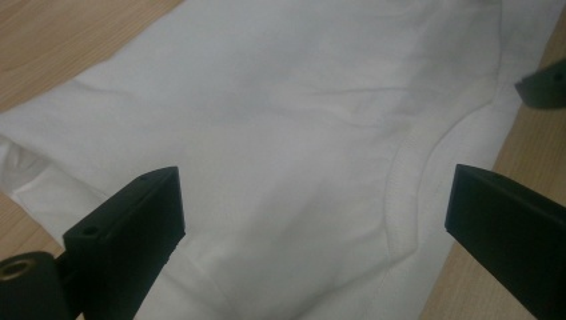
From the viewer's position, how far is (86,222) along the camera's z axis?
0.063 m

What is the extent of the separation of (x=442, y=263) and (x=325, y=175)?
74 millimetres

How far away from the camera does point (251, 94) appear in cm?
18.7

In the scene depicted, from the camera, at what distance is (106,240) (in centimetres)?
5.9

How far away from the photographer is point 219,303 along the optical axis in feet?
0.451

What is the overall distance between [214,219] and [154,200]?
0.261ft

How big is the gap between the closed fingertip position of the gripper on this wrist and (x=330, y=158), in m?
0.059

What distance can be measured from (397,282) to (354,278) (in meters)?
0.021

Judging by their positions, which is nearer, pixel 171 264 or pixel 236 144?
pixel 171 264

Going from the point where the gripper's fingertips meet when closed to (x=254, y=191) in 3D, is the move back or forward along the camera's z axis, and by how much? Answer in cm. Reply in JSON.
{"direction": "forward", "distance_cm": 4.8}

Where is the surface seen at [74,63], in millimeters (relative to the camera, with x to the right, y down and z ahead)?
(-145, -67, 199)

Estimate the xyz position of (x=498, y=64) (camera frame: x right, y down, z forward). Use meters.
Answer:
(0.148, -0.065, 0.196)

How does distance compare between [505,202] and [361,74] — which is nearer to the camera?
[505,202]

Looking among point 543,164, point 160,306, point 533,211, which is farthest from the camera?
point 543,164

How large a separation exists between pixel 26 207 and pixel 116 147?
55 millimetres

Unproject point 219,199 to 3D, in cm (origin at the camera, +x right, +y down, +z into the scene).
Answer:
(-3.4, 2.2, 15.9)

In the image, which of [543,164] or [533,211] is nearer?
[533,211]

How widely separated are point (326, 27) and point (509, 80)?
0.129m

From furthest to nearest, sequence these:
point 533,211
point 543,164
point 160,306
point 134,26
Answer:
point 134,26, point 543,164, point 160,306, point 533,211

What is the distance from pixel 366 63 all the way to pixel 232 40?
9.5 centimetres

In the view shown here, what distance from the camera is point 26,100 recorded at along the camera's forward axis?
186mm

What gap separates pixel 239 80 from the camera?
0.629ft

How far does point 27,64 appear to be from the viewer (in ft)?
0.651

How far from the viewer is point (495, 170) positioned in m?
0.165

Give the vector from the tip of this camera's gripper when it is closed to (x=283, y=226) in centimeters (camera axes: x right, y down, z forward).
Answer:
(-1.0, 2.9, 4.0)

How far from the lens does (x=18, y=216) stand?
0.509ft

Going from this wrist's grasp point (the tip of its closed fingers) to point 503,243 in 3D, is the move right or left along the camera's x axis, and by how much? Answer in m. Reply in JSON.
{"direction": "right", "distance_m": 0.047}
